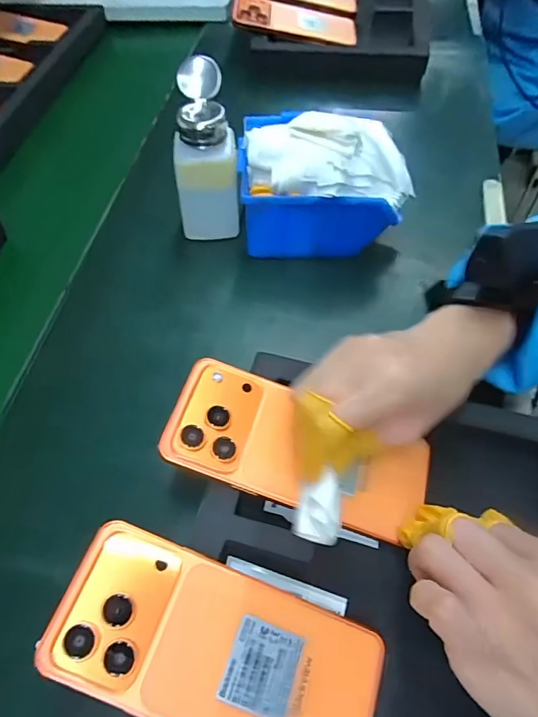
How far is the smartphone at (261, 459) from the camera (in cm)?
28.5
